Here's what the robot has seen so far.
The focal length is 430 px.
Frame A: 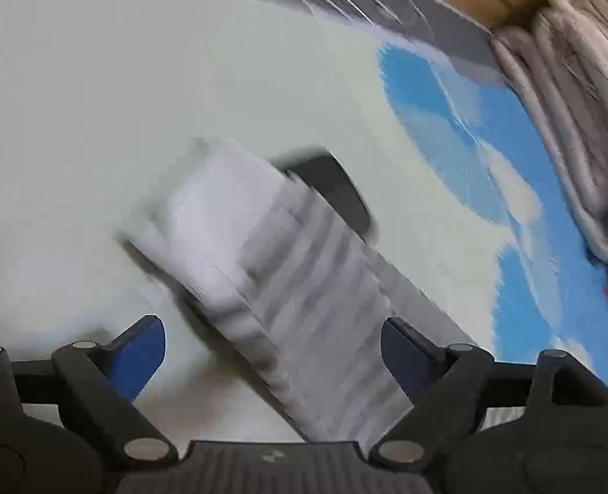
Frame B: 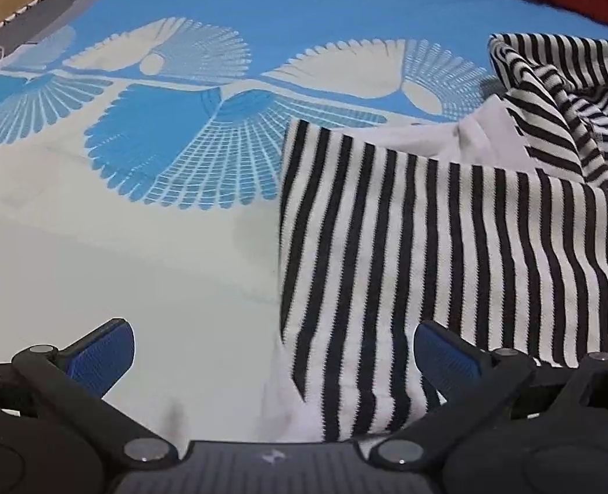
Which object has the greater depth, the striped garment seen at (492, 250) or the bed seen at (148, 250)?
The bed is the more distant one.
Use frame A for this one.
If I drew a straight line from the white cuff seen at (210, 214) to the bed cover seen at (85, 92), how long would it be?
The distance is about 115 millimeters.
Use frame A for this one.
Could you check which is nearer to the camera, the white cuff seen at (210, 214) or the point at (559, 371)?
The point at (559, 371), it seems.
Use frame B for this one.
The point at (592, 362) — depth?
It's about 84 millimeters away.
